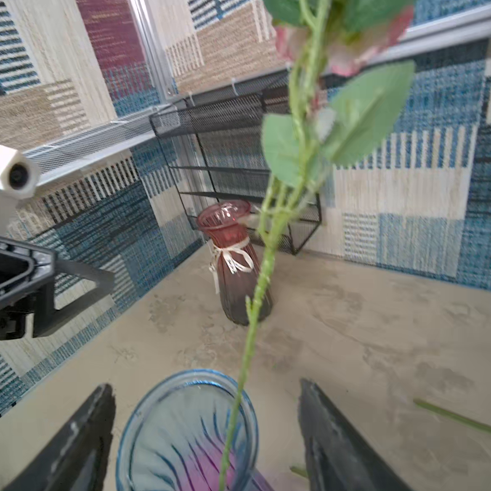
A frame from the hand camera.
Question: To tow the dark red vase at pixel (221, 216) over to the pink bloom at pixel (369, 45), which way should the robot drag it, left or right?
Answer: Right.

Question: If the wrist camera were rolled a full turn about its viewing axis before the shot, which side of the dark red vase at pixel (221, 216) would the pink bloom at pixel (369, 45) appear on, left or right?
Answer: Right.

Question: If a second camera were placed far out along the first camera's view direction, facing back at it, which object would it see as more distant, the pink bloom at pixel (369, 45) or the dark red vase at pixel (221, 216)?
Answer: The pink bloom.

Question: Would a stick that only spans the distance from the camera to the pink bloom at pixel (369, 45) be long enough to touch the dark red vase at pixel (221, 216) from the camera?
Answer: No.

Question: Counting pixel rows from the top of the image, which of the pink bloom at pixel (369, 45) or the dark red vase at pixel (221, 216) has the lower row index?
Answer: The pink bloom.

